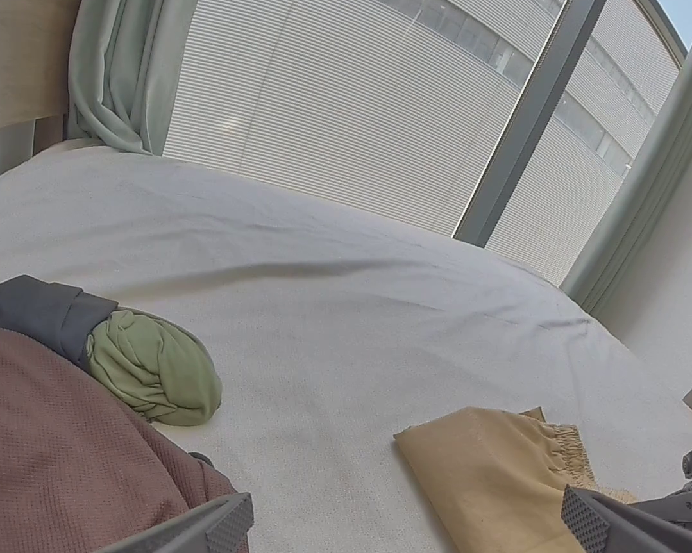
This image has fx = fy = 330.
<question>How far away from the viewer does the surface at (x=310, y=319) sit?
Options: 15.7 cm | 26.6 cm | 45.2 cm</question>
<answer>45.2 cm</answer>
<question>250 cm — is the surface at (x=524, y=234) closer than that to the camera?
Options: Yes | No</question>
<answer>Yes</answer>
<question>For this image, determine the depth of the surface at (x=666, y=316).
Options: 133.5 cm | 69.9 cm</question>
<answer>133.5 cm</answer>
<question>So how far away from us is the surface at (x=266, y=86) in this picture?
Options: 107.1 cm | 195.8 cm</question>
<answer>107.1 cm</answer>
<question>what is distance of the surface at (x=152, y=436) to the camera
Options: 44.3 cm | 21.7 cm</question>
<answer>21.7 cm</answer>
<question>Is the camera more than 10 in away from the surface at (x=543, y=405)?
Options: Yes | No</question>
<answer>Yes</answer>
